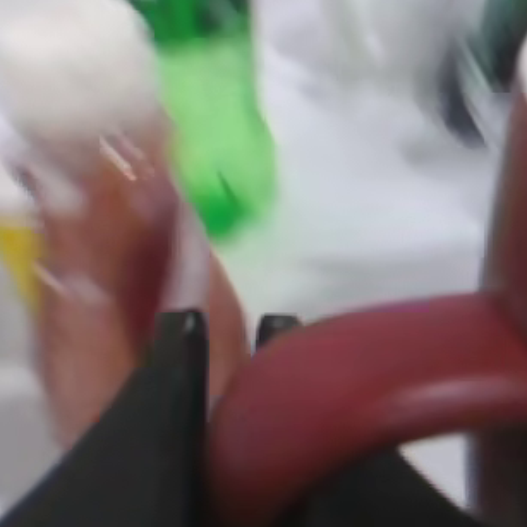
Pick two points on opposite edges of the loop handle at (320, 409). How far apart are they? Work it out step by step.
Actual size ≈ 3.1 cm
Endpoints: (210, 450), (520, 338)
Size in pixels = √((520 − 210)² + (450 − 338)²) = 330 px
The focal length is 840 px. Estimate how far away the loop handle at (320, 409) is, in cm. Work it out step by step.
Depth = focal length × actual size ÷ size in pixels = 840 × 3.1 ÷ 330 = 7.9 cm
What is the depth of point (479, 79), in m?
0.371
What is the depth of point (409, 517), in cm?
7.0
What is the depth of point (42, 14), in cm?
18.5
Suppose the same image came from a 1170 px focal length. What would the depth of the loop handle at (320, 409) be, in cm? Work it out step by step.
Depth = focal length × actual size ÷ size in pixels = 1170 × 3.1 ÷ 330 = 11.0 cm
